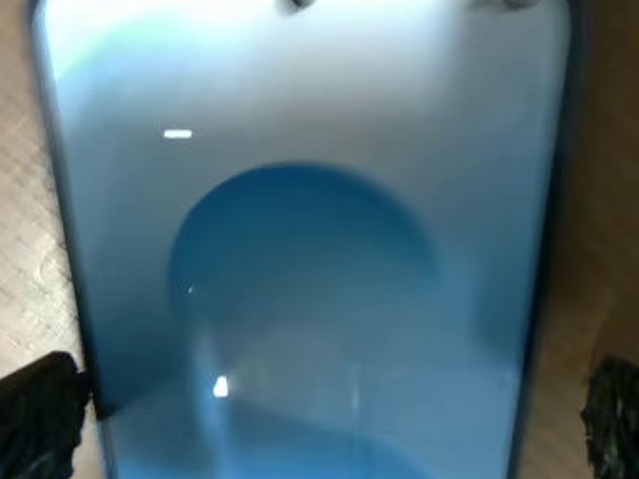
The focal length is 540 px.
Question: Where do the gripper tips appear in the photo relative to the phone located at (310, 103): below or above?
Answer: In the photo, the gripper tips are below the phone located at (310, 103).

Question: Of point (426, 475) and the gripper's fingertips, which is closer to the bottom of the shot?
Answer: Point (426, 475) is nearer the bottom of the shot than the gripper's fingertips.

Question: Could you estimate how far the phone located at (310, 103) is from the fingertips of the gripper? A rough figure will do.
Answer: Around 5 centimeters to the phone located at (310, 103).

